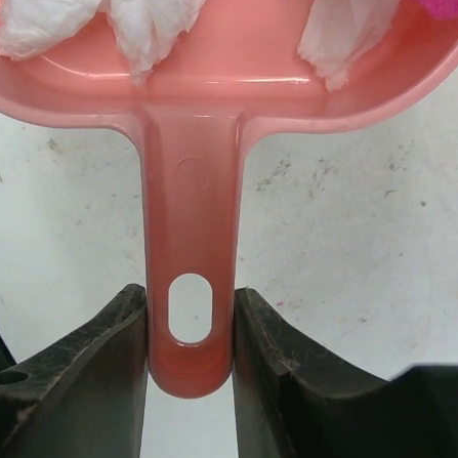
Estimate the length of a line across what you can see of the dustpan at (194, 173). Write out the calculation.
Physical span ≈ 10.3 cm
Endpoints: (194, 28), (194, 397)
Span in the image = 397 - 28 = 369 px
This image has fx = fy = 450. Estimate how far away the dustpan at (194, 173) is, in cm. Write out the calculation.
Depth = focal length * physical span / span in the image = 450 * 10.3 / 369 = 12.6 cm
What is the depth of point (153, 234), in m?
0.120
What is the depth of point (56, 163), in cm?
29.2
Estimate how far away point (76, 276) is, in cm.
32.8
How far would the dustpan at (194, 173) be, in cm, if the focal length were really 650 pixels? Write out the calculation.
Depth = focal length * physical span / span in the image = 650 * 10.3 / 369 = 18.1 cm
